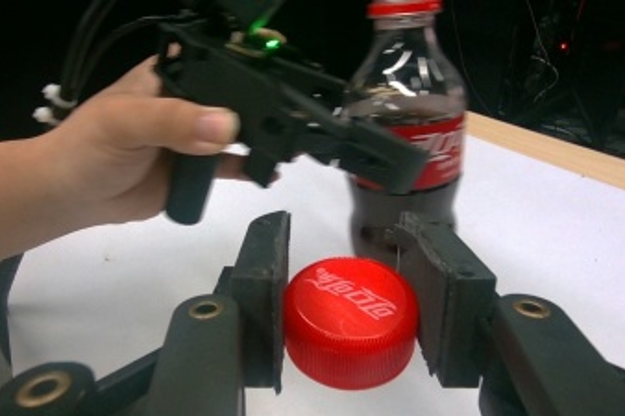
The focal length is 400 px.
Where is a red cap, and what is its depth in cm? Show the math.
Location: (350, 304)
Opposite edges: (351, 257), (351, 389)
Apparent span = 389 - 257 = 132 px
Physical span: about 2.9 cm
Depth = focal length * physical span / apparent span = 400 * 2.9 / 132 = 8.8 cm
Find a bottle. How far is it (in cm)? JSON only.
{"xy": [405, 87], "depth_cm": 18.4}
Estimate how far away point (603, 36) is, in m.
1.507
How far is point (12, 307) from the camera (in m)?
0.320
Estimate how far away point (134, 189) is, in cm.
21.6
